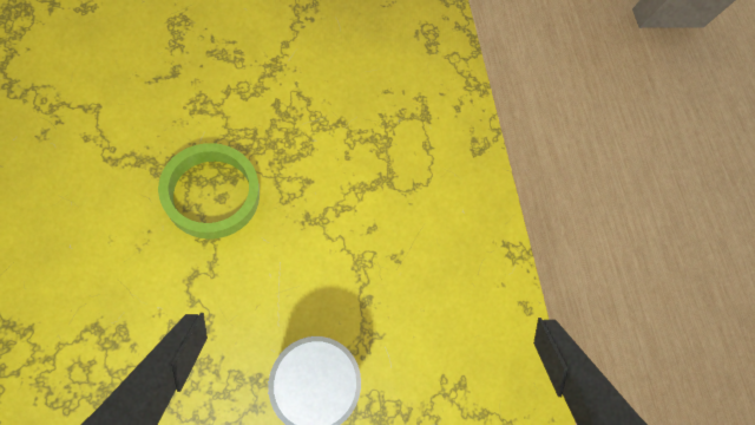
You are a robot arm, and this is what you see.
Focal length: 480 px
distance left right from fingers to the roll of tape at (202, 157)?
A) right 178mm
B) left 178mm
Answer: B
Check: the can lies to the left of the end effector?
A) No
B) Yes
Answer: B
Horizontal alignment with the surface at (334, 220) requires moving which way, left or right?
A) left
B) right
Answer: A
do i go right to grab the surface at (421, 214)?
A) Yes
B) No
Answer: A
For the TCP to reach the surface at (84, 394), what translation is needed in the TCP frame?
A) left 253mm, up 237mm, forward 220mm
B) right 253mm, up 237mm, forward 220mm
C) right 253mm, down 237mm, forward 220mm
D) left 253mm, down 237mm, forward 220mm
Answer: D
